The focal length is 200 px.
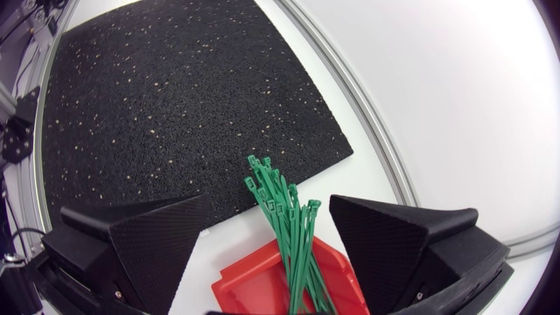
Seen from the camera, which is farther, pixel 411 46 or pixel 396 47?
pixel 396 47

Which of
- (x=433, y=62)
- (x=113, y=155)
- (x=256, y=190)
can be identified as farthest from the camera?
(x=433, y=62)

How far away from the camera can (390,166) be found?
0.40m

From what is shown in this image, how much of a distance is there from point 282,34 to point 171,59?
27.8 centimetres

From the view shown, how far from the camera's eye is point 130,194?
0.756 feet

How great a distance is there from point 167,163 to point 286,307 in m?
0.30

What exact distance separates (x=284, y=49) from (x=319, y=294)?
48.5 cm

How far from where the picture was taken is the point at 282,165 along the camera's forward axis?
12.63 inches

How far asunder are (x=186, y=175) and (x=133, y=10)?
0.47 metres

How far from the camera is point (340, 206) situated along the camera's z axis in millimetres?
93

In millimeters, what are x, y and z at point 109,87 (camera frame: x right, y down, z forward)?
(-297, -110, 263)

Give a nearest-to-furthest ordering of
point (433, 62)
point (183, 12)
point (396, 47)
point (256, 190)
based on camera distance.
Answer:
point (256, 190) → point (433, 62) → point (396, 47) → point (183, 12)

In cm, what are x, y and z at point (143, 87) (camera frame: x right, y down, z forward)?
(-22.6, -10.7, 28.6)

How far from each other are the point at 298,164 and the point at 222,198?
0.14 meters

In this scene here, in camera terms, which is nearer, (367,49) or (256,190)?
(256,190)

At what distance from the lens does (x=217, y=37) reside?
0.37 meters

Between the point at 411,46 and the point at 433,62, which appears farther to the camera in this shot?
the point at 411,46

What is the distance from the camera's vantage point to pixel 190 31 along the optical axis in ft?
1.17

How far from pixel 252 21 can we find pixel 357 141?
381mm

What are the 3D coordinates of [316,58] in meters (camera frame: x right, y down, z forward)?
(0.112, -0.225, 0.456)

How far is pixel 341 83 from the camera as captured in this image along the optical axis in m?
0.44

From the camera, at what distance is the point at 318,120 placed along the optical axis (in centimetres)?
37.5

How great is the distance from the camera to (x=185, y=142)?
0.931 feet
